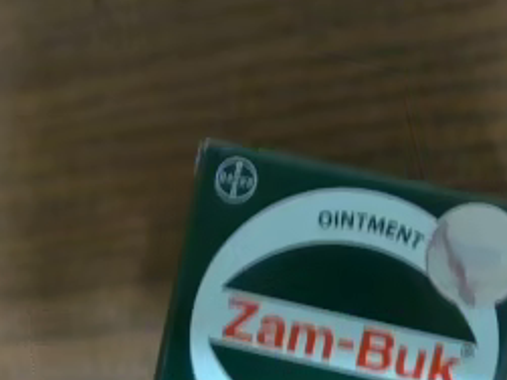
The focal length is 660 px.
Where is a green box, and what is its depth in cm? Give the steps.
Pixel: (352, 292)
Edges: (173, 297), (505, 375)
Apparent span = √((505 - 173)² + (375 - 297)²) = 341 px
True span ≈ 6.2 cm
Depth = focal length · true span / apparent span = 660 · 6.2 / 341 = 12.0 cm
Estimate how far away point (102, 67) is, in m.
0.145
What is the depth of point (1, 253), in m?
0.152
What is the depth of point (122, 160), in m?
0.147
